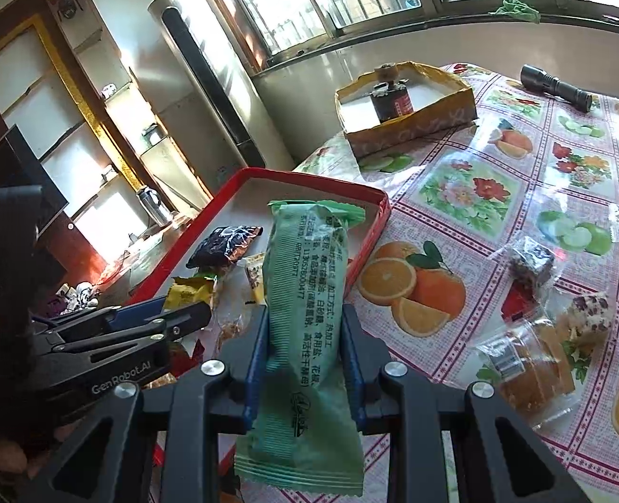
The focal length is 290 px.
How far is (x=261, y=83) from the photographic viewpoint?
1840mm

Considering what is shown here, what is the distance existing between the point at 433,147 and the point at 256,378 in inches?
12.80

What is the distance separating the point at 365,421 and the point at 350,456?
0.034m

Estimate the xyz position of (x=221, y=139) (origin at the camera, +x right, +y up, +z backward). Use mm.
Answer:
(-649, 822, -1982)

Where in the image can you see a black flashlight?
(554, 86)

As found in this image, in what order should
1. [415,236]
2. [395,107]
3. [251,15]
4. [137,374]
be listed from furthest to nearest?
1. [251,15]
2. [395,107]
3. [415,236]
4. [137,374]

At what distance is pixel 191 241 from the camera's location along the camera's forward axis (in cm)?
32.4

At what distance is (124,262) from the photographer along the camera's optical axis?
1648mm

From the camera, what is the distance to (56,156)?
1.286 metres

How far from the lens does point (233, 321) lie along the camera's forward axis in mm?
237

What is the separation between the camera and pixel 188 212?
202.6 centimetres

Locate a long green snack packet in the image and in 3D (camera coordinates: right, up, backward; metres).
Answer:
(304,317), at (-0.002, -0.026, -0.112)

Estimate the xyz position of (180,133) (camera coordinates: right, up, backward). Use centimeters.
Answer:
(-89.2, 81.1, -177.8)

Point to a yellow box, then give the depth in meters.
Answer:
(404,121), 0.313 meters

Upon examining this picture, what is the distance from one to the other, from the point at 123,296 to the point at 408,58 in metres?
1.683

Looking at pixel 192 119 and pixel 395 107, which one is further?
pixel 192 119

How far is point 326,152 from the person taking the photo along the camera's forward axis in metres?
0.413

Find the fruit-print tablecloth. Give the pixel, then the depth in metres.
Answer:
(462, 192), 0.262 metres

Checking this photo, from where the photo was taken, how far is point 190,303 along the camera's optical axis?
0.594 ft

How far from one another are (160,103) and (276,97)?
0.819 m
